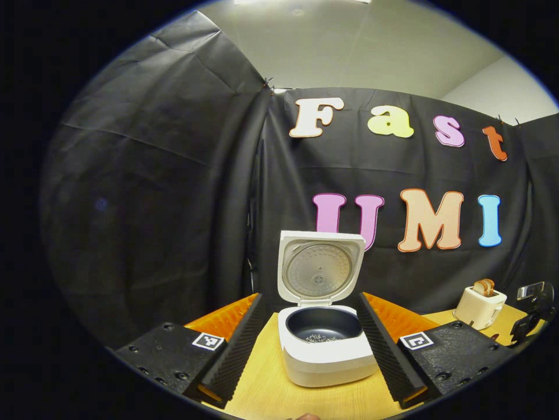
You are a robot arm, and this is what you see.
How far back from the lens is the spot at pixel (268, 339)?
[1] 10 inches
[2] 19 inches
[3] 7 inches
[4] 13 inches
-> [2] 19 inches
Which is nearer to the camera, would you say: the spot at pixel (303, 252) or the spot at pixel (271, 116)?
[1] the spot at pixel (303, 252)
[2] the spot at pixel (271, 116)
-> [1] the spot at pixel (303, 252)
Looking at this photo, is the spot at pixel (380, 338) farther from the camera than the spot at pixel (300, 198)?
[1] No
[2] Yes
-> [1] No
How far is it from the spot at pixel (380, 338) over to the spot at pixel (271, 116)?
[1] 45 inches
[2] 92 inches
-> [1] 45 inches
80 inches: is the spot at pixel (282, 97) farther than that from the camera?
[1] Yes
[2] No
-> [2] No
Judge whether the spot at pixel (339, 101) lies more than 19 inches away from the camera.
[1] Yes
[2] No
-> [1] Yes
